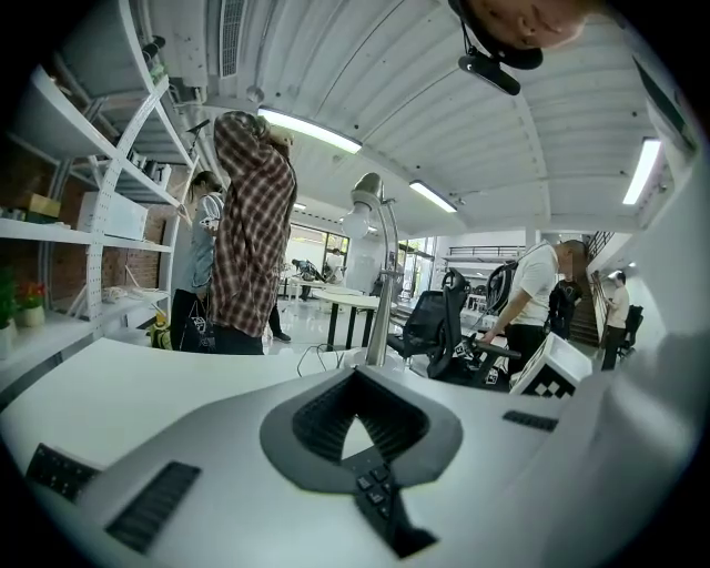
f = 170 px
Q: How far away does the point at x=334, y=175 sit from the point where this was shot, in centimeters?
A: It's about 299.3 cm away.
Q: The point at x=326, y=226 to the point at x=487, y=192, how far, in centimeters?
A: approx 447.6 cm
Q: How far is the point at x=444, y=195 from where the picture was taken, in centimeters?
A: Looks like 297.3 cm.
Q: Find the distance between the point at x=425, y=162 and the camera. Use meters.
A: Its depth is about 2.176 m.
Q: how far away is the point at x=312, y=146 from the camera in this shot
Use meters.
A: The camera is 2.176 m from the point at x=312, y=146.
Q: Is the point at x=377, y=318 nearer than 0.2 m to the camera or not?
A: no
